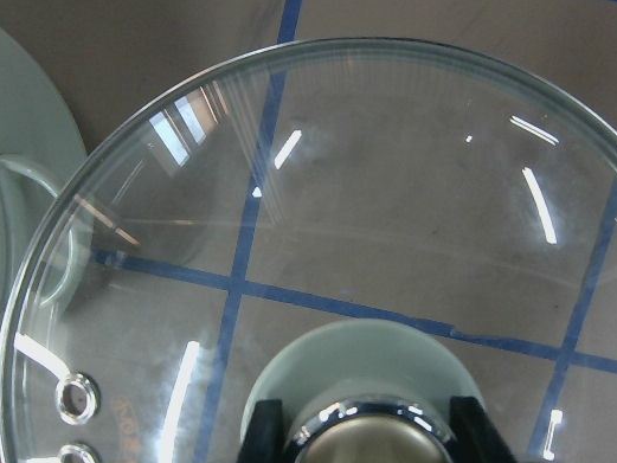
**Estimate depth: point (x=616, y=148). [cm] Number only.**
18.8

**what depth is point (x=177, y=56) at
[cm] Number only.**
34.9

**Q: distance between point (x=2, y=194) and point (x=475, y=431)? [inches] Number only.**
8.6

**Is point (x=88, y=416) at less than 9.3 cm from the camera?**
no

